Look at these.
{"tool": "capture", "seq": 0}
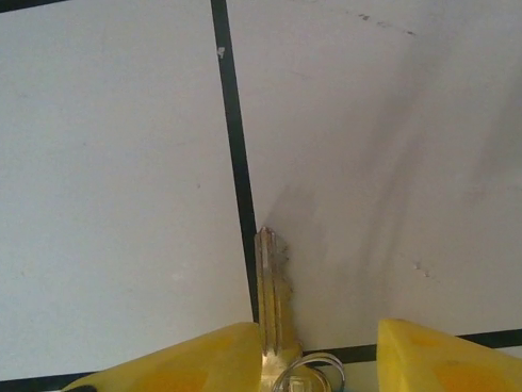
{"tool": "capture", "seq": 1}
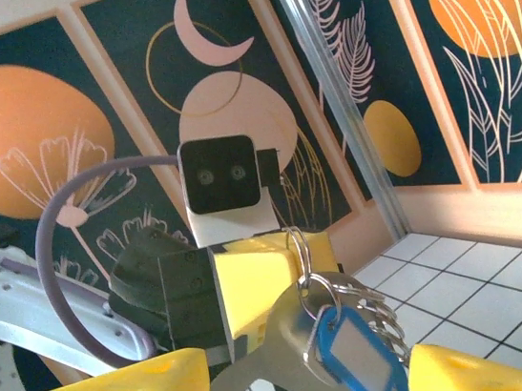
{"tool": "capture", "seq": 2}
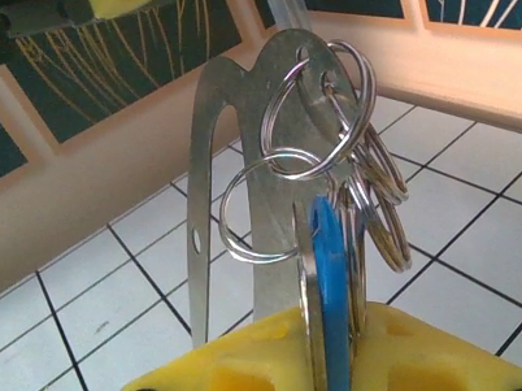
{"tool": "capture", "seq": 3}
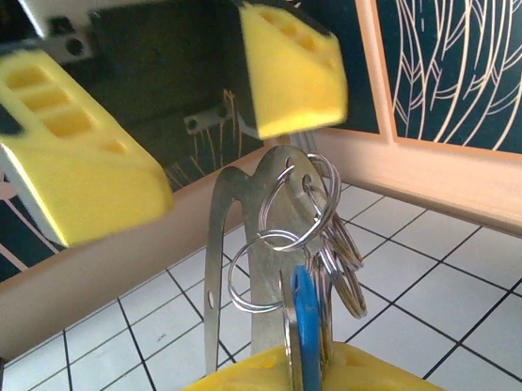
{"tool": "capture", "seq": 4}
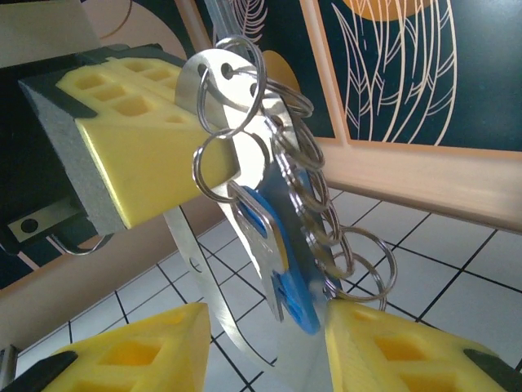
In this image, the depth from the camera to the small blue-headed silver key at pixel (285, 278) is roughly 88 mm.
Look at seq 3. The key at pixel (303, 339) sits 30 mm from the gripper's fingertips.
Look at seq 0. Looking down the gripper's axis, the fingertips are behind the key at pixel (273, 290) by 13 mm.
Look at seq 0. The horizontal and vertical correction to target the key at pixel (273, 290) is 11 mm left and 4 mm up.
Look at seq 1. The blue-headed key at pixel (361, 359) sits 26 mm from the gripper's fingertips.
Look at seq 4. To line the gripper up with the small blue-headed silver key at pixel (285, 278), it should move 5 mm right and 14 mm up.
